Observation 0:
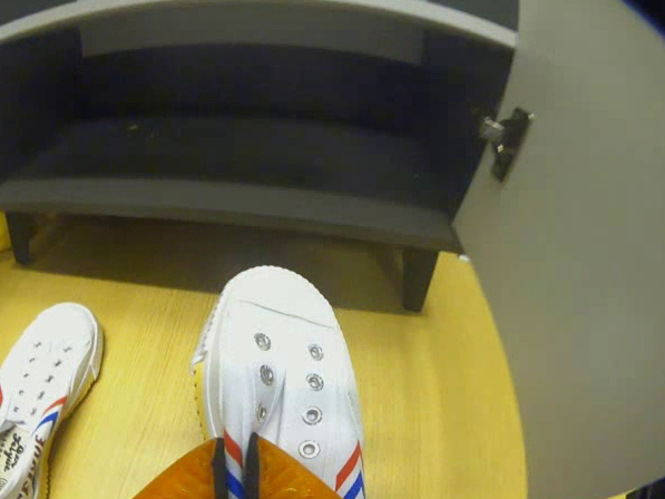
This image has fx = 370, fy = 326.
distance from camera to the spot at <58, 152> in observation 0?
Roughly 11.8 inches.
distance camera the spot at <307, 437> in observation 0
Roughly 5.4 inches.
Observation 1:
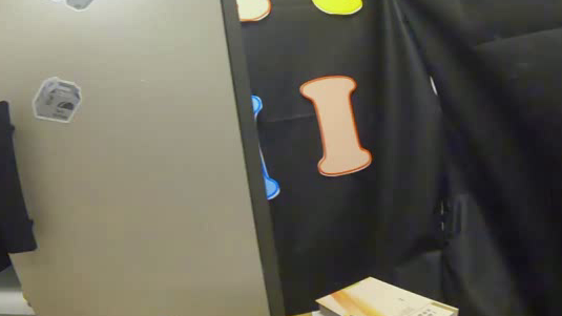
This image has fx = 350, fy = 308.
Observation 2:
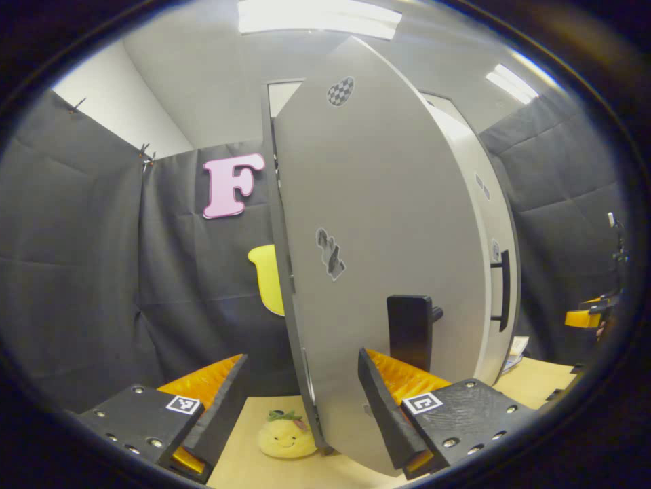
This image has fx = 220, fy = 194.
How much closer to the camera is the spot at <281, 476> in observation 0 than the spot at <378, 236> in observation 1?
31.5 inches.
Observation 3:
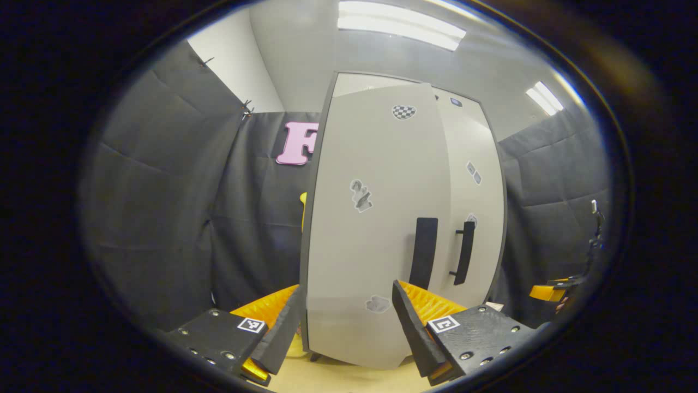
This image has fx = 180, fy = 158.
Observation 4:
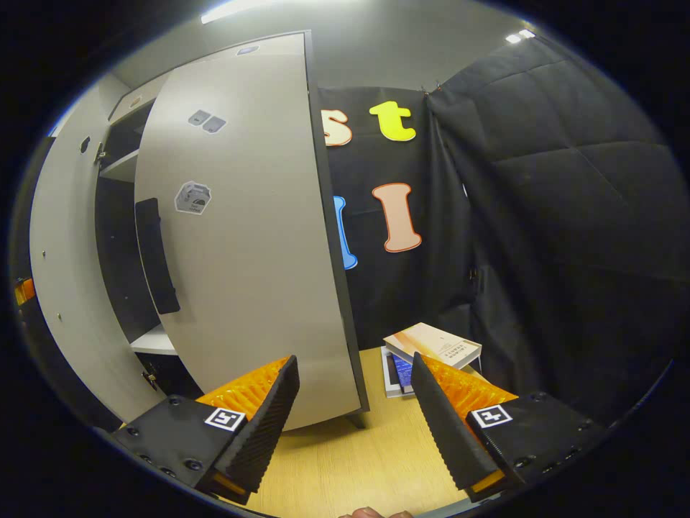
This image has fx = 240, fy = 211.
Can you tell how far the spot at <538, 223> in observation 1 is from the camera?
Roughly 22.9 inches.
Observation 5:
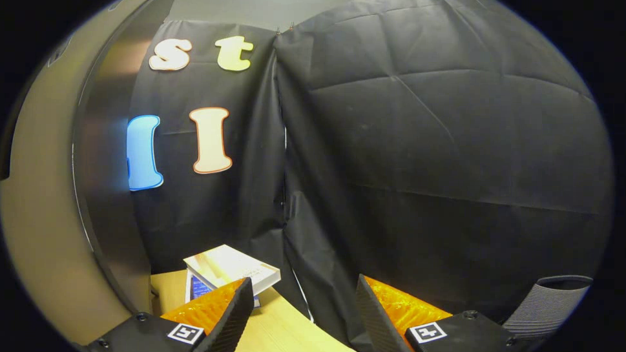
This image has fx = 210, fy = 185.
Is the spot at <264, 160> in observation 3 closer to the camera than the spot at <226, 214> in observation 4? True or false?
False.
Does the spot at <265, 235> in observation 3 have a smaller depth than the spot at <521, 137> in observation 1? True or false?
False.
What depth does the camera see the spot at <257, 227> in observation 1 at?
Roughly 12.2 inches.
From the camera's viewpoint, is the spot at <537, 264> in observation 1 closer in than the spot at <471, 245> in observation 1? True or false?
True.
